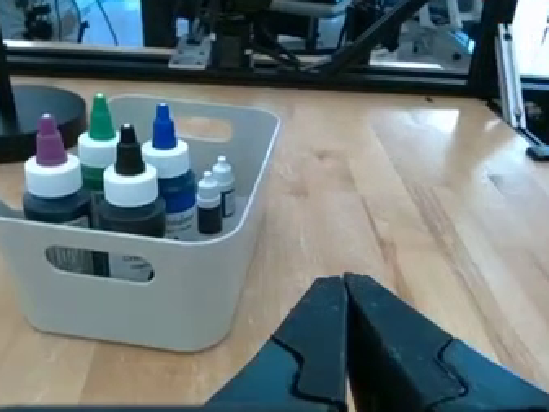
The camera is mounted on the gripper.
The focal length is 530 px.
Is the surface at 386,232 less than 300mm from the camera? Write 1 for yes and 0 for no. 0
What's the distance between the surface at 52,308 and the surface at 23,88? 379mm
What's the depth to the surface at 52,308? 298mm
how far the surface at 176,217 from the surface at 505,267 251mm
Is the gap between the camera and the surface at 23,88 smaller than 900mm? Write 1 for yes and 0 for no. 1
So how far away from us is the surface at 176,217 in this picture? 316mm
